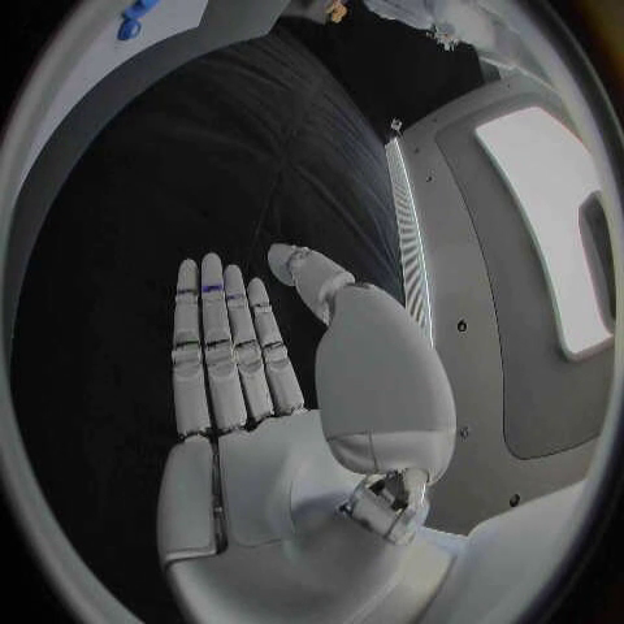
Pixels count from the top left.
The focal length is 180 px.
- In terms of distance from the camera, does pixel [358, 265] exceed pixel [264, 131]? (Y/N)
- Y
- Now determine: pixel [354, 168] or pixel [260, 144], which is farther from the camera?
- Pixel [354, 168]
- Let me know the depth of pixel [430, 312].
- 1.34 m
